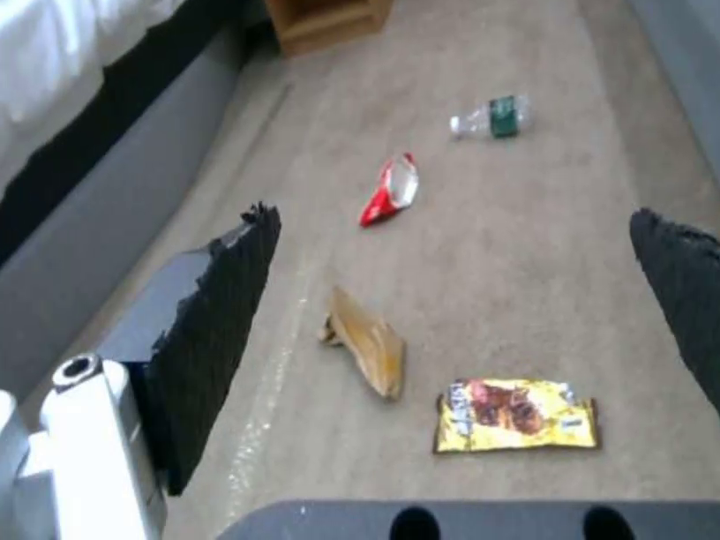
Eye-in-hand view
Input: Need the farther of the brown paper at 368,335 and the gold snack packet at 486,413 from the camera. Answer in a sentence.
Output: Between the brown paper at 368,335 and the gold snack packet at 486,413, the object deeper in the scene is the brown paper.
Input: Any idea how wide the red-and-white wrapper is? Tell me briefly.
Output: The width of the red-and-white wrapper is 2.9 in.
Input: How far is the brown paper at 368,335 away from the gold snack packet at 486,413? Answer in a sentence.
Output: The brown paper at 368,335 and the gold snack packet at 486,413 are 7.6 in apart.
